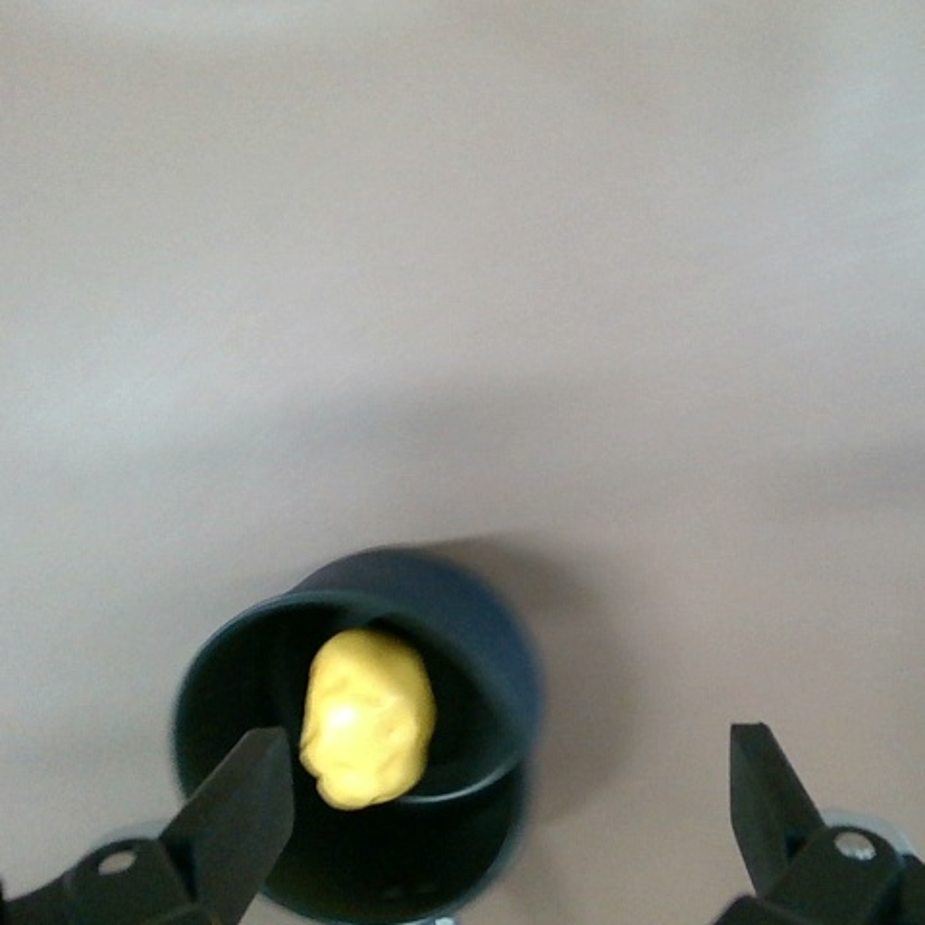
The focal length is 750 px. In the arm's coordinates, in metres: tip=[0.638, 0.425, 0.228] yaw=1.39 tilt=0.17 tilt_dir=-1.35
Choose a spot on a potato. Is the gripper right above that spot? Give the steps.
Potato: at (369, 717)
Going straight down, the gripper lands at: (602, 502)
Error right in the image ≈ -0.106 m
Error up in the image ≈ -0.093 m
Image right, in the arm's axes = (cos(yaw), sin(yaw)) = (cos(1.39), sin(1.39)) = (0.180, 0.984)
Image up, in the arm's axes = (-sin(yaw), cos(yaw)) = (-0.984, 0.180)
Move = error right * image right + error up * image up = -0.106 * (0.180, 0.984) + (-0.093) * (-0.984, 0.180) = (0.072, -0.121) m
Goal = tip + move = (0.638, 0.425) + (0.072, -0.121) = (0.710, 0.304) m
Length of the move = sqrt(0.072^2 + (-0.121)^2) = 0.141 m
Lined up (within 0.02 m)? 0.141 >= 0.02, so no
